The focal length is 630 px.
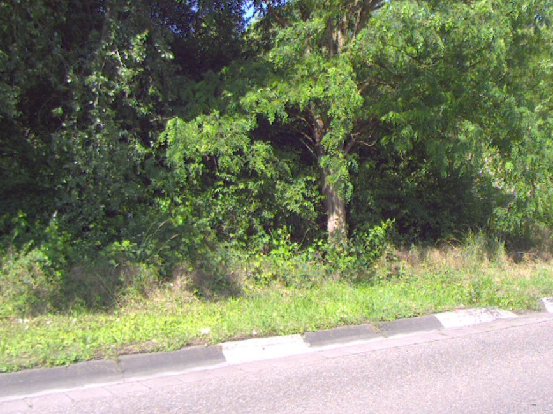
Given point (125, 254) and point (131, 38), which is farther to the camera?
point (131, 38)

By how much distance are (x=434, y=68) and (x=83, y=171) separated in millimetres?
7291

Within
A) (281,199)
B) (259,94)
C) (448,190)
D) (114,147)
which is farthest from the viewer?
(448,190)

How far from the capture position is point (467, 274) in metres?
10.7

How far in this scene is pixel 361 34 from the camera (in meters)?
9.65

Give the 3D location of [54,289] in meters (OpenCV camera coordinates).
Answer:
(-3.04, 1.08, 8.51)

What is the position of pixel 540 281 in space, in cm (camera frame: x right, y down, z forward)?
(395, 108, 964)

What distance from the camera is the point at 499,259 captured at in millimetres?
12180

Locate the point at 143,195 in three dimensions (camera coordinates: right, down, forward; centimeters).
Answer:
(-251, -20, 1174)

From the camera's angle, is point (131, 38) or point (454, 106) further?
point (454, 106)

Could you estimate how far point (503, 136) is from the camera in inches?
486

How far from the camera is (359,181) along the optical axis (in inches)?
560

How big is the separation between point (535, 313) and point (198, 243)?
5.39 metres

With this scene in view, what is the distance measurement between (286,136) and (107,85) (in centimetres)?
473

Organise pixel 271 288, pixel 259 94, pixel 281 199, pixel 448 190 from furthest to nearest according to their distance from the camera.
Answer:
pixel 448 190 → pixel 281 199 → pixel 259 94 → pixel 271 288

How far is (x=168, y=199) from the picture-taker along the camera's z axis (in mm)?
12119

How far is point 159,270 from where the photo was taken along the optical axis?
32.6ft

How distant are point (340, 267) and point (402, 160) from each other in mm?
4554

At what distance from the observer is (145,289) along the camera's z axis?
8955 millimetres

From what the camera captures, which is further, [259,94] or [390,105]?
[390,105]

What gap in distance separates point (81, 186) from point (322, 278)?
4846 mm

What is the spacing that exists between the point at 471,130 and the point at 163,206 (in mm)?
5805

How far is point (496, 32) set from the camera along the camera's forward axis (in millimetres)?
9903
